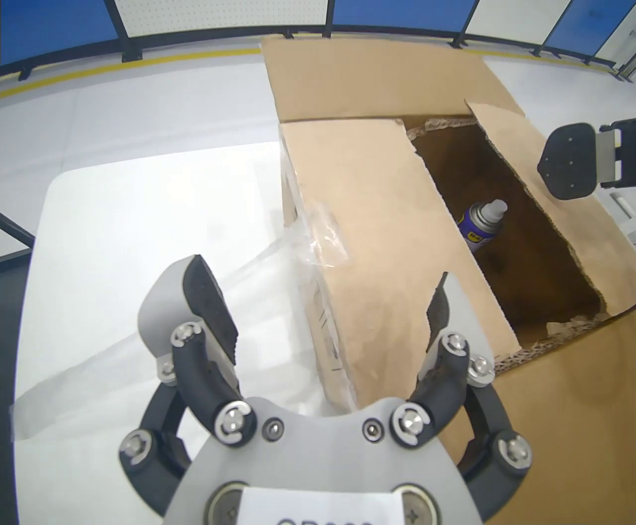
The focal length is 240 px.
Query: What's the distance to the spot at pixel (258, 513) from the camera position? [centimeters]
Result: I'd estimate 4.5 cm.
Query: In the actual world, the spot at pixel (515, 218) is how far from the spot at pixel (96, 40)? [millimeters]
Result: The distance is about 2539 mm.
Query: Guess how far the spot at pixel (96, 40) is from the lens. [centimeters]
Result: That's 139.5 cm.
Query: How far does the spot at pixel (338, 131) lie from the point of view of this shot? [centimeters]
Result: Maybe 20.6 cm.
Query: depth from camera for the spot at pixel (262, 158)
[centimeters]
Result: Its depth is about 40.0 cm.
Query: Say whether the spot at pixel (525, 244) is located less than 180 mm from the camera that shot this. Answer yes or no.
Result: No.
